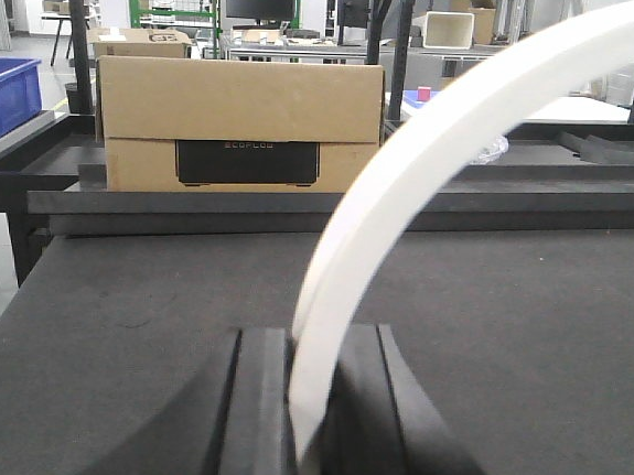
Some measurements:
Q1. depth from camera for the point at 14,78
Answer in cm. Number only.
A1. 154.5

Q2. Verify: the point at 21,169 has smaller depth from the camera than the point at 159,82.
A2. no

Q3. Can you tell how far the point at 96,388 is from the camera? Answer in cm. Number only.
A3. 58.6

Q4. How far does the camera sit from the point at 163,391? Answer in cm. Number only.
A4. 58.6

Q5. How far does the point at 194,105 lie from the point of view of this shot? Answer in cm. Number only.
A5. 87.4

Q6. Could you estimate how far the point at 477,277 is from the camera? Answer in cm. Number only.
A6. 86.9

